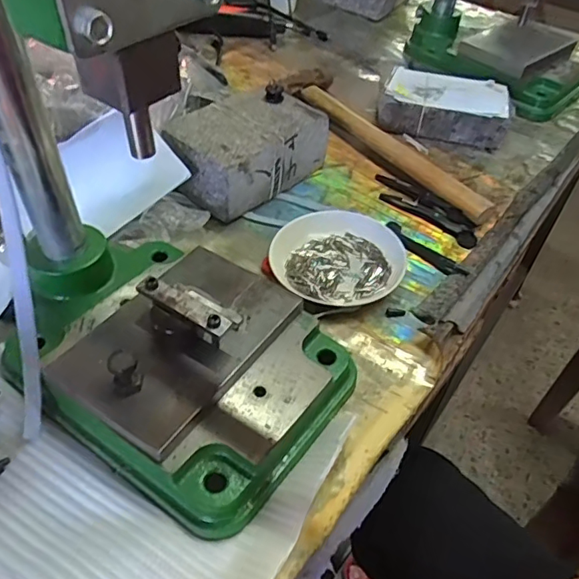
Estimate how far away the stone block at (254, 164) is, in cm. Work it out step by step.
Opposite edges: (178, 189), (328, 126)
True size ≈ 16.7 cm
Apparent size = √((328 - 178)² + (189 - 126)²) = 163 px
Focal length ≈ 530 px
Distance = focal length × true size / apparent size = 530 × 16.7 / 163 = 54.3 cm
